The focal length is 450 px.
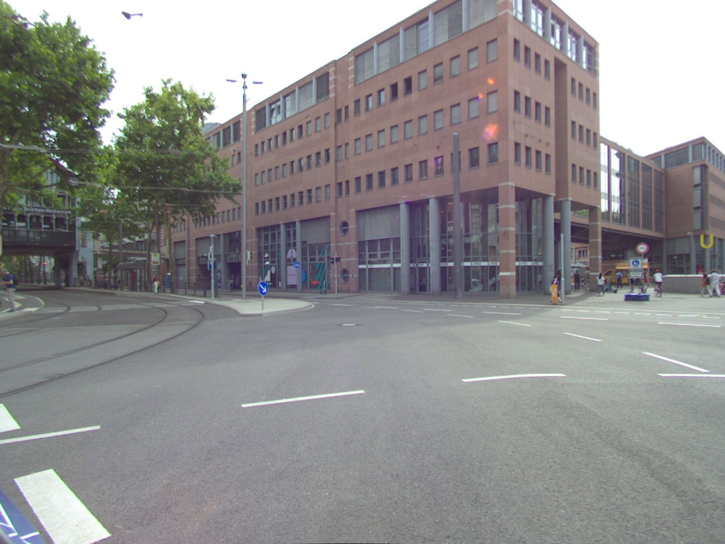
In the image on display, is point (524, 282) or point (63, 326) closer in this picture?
point (63, 326)

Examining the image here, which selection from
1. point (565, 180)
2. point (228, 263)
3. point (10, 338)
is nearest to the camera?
point (10, 338)

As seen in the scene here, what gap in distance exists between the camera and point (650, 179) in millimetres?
66204

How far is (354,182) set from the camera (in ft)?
125

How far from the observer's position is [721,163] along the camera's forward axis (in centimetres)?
7349

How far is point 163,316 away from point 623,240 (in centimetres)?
6359

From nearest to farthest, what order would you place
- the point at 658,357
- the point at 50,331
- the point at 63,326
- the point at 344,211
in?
the point at 658,357 → the point at 50,331 → the point at 63,326 → the point at 344,211

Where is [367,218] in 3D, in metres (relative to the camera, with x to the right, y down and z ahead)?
(0.38, -4.22, 36.95)

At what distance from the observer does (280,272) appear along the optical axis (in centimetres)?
4597

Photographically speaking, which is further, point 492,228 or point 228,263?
point 228,263

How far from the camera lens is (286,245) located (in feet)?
151

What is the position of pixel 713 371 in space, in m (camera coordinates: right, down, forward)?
(5.35, 1.47, 7.04)

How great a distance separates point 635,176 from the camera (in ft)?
235

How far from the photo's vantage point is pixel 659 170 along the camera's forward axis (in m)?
68.9

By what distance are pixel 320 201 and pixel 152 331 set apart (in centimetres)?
2919

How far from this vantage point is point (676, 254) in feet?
226

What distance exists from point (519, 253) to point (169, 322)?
24.0 metres

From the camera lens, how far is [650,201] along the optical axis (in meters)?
71.3

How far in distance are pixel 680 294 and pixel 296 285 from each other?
3252 centimetres

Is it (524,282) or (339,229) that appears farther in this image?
(339,229)

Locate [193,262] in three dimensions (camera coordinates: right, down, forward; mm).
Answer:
(-23620, -1306, 62349)

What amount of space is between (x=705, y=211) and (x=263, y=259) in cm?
6240

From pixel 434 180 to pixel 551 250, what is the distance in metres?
9.35
